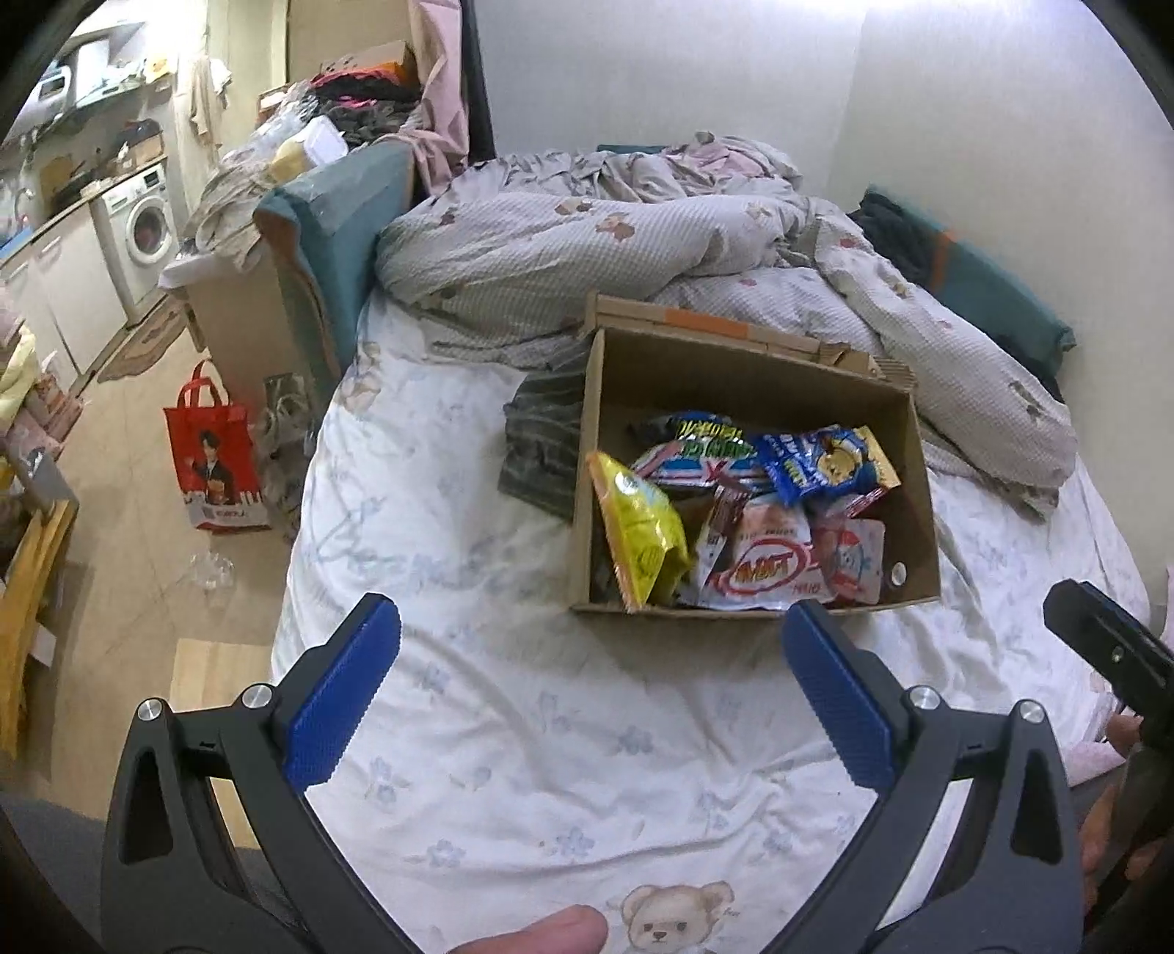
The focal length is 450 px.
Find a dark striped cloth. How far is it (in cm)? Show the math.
Location: (543, 448)
Edges: (534, 506), (546, 373)
Size in the image = √((546 - 534)² + (506 - 373)²) = 134 px
True size ≈ 11.7 cm
Distance = focal length · true size / size in the image = 450 · 11.7 / 134 = 39.3 cm
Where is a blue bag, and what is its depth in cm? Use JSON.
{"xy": [825, 461], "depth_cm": 31.6}
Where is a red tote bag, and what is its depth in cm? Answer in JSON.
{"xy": [213, 456], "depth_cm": 67.7}
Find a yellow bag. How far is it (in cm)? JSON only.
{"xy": [642, 531], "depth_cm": 24.7}
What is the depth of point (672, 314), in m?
0.468
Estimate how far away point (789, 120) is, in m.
1.202
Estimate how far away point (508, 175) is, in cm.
99.9
